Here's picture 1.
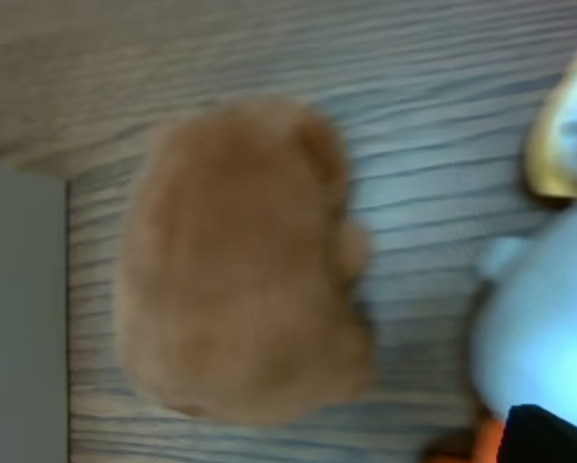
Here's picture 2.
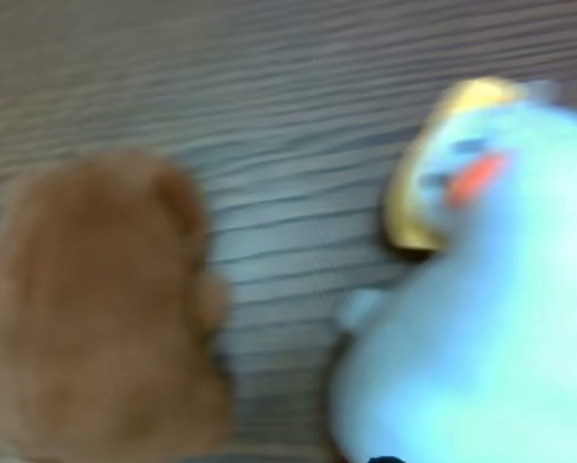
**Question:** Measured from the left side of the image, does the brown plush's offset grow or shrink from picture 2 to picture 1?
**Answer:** grow

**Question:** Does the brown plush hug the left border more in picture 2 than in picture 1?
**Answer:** yes

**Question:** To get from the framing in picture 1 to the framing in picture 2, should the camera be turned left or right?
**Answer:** right

